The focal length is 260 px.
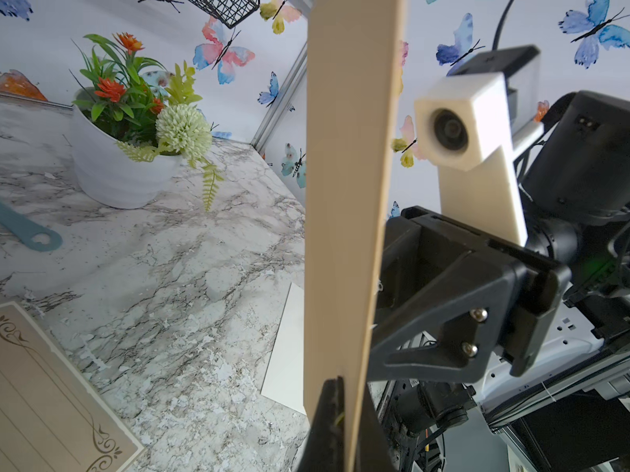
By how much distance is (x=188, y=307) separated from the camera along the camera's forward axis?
0.392 metres

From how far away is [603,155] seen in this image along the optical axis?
12.2 centimetres

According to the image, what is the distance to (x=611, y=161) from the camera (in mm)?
120

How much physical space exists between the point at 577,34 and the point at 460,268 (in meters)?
0.734

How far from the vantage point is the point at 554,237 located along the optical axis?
0.144 metres

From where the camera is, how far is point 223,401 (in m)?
0.337

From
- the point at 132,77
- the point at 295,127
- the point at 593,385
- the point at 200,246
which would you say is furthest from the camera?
the point at 295,127

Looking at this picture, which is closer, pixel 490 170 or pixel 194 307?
pixel 490 170

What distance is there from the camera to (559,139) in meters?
0.140

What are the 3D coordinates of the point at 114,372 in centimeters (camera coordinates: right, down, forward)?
(-20.8, 13.4, 29.6)

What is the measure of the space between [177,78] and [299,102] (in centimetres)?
52.0

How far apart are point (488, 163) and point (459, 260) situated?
0.040m

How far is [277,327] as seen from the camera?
464mm

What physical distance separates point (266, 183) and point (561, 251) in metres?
0.711

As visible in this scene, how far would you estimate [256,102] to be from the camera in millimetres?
814

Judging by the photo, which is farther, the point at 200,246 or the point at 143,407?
the point at 200,246

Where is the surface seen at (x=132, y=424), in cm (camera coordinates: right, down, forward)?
(-17.8, 17.4, 27.6)

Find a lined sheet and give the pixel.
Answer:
(20,388)
